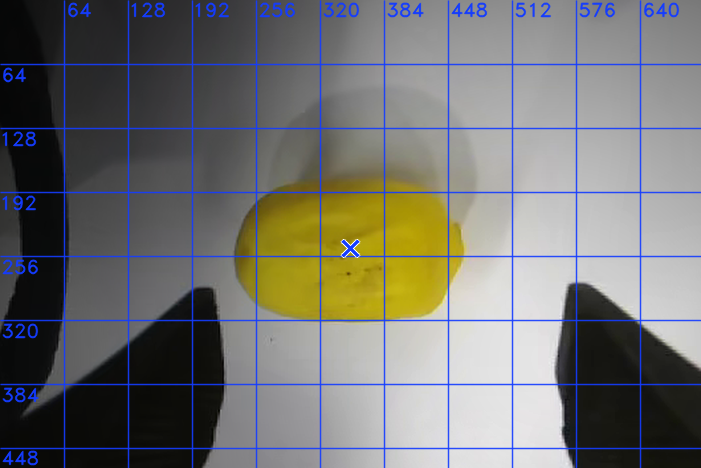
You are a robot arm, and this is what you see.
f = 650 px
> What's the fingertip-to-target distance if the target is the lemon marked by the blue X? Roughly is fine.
62 mm.
